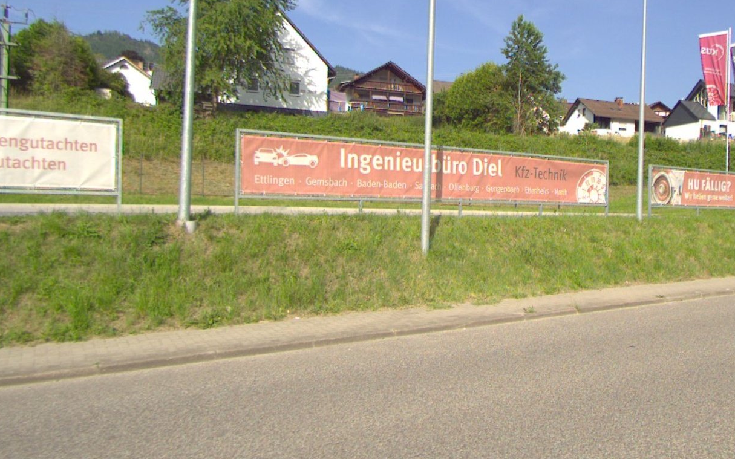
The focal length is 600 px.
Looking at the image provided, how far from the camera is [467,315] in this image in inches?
302

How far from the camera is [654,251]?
1166cm

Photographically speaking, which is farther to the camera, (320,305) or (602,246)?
(602,246)

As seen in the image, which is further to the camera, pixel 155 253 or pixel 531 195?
pixel 531 195

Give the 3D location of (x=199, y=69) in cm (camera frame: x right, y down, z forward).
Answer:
(-1268, -1175, 4683)

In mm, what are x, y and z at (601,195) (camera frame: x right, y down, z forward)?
(5319, -754, 13065)

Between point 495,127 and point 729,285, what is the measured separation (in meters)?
45.5

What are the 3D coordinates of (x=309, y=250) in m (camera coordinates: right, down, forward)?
(-0.80, 0.28, 8.65)

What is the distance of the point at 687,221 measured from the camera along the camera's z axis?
1349cm

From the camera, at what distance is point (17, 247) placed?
734cm

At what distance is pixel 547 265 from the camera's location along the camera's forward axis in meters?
10.2

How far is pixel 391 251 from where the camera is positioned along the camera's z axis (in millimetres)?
9087

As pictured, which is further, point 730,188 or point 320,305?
point 730,188

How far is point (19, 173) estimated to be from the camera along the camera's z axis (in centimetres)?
793

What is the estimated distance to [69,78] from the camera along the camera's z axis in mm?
45585

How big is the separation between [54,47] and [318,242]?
4385 cm

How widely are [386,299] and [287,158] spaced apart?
2787mm

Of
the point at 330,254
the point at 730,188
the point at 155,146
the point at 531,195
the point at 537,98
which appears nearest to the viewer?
the point at 330,254

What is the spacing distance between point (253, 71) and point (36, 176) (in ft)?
152

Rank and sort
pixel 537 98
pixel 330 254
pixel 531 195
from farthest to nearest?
pixel 537 98
pixel 531 195
pixel 330 254

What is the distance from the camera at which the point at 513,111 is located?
5119 centimetres

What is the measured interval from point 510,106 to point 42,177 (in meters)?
49.0

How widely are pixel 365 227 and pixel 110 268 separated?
364cm
